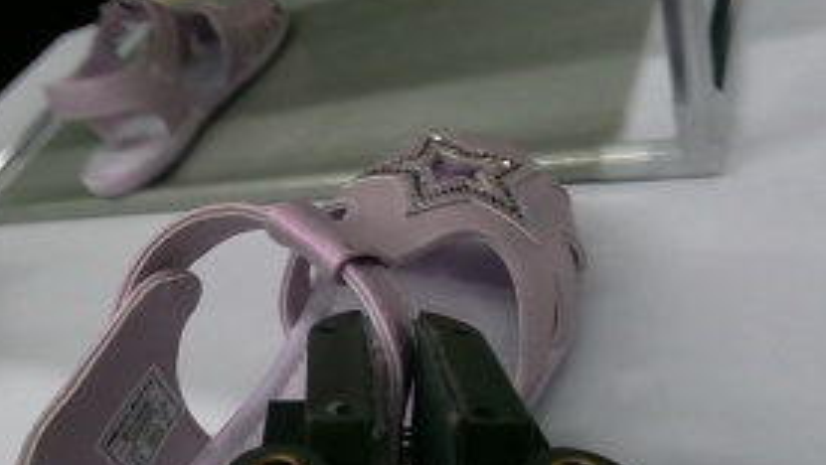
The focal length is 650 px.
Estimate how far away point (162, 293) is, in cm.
12.4
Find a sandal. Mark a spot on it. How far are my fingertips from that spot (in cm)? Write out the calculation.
Where the fingertips would meet: pixel (375, 353), depth: about 11.2 cm
Sandal: pixel (147, 96), depth: about 32.9 cm
Ahead = object depth - fingertip depth = 32.9 - 11.2 = 21.7 cm
Right of the fingertips: about -9.9 cm
Down from the fingertips: about -11.8 cm
Total distance = sqrt(ahead^2 + right^2 + down^2) = sqrt(21.7^2 + (-9.9)^2 + (-11.8)^2) = 26.6 cm
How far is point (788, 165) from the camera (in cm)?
18.3
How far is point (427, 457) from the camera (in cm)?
8.3
